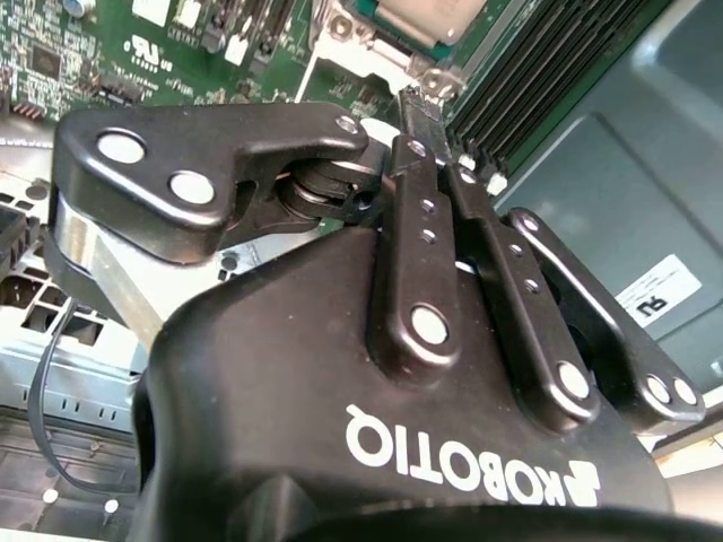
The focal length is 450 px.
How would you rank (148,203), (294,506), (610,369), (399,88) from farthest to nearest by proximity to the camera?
(399,88), (610,369), (148,203), (294,506)

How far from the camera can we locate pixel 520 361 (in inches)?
3.44

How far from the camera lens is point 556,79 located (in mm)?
197

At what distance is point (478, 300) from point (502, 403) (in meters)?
0.027

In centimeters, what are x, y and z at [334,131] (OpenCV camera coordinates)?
(-0.7, -3.7, 12.3)

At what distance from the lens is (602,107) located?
19.9cm

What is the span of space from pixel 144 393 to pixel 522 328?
0.230ft

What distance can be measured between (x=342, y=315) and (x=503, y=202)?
6.60 inches

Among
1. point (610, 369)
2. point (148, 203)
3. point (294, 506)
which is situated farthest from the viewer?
point (610, 369)

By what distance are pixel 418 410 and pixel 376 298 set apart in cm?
2.1

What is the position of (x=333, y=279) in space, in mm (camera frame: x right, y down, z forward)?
(-5, 3, 86)

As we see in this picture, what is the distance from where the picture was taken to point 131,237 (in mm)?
83

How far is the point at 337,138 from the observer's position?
12.1 cm

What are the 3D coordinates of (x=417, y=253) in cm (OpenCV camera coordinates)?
(1.2, -0.2, 9.2)

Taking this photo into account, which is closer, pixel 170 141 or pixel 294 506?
pixel 294 506

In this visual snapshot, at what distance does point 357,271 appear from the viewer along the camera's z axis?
0.298 ft

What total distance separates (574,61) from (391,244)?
15.9 centimetres

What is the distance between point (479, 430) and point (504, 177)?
0.527 feet

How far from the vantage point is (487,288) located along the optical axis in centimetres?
10.5

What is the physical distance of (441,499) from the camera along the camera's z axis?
6.4cm

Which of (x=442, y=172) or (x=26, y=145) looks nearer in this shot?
(x=442, y=172)

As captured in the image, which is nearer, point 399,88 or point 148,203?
point 148,203

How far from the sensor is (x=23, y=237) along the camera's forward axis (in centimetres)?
23.9
